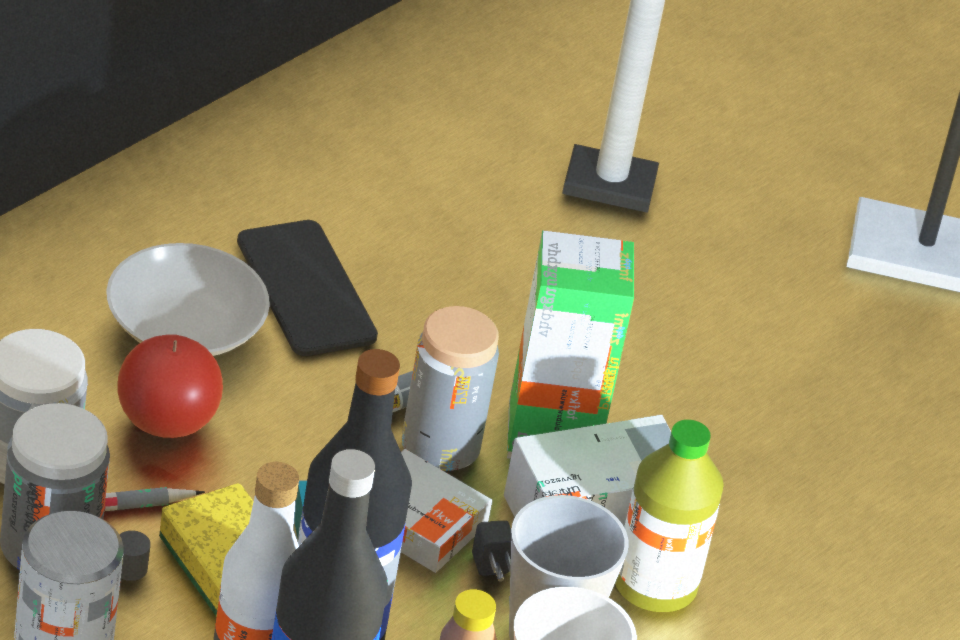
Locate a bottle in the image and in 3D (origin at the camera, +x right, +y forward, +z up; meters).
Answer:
[671, 521], at (0.146, 3.079, -0.153)

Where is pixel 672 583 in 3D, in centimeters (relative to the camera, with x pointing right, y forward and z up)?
(14.9, 312.5, -20.4)

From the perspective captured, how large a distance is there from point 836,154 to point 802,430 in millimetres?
366

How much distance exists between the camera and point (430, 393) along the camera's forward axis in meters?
3.172

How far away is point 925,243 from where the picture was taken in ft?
11.459

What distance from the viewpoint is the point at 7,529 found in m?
3.066

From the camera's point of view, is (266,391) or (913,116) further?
(913,116)

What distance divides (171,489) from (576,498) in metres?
0.325

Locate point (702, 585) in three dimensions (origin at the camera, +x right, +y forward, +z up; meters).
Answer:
(0.175, 3.173, -0.208)

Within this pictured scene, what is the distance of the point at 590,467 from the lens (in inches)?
124.43

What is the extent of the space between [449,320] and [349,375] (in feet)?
0.521

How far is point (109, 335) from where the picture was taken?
3293 millimetres

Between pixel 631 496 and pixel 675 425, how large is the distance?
79 mm

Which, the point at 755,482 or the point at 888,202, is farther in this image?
the point at 888,202

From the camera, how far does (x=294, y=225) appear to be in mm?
3412

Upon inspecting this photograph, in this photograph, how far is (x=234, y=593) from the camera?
114.85 inches

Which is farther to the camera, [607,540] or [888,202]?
[888,202]

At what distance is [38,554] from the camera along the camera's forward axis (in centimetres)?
294.8

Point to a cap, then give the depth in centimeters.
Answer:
[135,555], 307.5 centimeters
